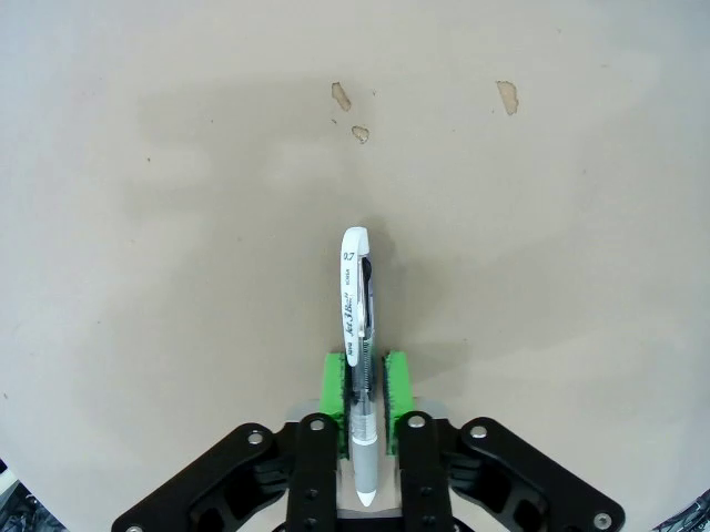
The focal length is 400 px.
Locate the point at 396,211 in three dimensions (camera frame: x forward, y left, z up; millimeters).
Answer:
(135, -14, 21)

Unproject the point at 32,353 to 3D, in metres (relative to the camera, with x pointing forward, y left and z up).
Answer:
(0.151, 0.160, -0.040)

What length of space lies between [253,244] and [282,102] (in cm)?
4.9

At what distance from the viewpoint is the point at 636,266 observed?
0.478 ft

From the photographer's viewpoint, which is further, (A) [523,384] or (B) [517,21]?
(A) [523,384]

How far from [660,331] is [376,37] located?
18.6cm

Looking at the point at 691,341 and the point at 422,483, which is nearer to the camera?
the point at 422,483

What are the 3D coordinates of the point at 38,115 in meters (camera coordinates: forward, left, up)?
(0.115, 0.125, 0.062)

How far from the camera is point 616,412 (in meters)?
0.175

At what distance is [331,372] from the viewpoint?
0.138 metres

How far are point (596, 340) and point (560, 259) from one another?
48 mm

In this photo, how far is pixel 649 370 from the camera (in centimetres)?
16.7

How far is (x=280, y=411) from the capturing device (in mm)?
162

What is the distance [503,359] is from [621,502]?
194mm

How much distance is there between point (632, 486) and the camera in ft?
0.668

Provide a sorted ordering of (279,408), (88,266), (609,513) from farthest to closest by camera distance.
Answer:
(279,408) → (88,266) → (609,513)

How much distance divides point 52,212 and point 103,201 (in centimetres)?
2.8

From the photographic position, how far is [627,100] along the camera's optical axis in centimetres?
12.1

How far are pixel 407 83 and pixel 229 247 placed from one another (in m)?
0.083

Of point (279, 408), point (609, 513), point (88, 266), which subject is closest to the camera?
point (609, 513)

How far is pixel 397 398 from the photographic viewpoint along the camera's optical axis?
0.124 metres

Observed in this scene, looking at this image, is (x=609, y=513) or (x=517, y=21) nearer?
(x=609, y=513)

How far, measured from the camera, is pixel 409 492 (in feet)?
0.273
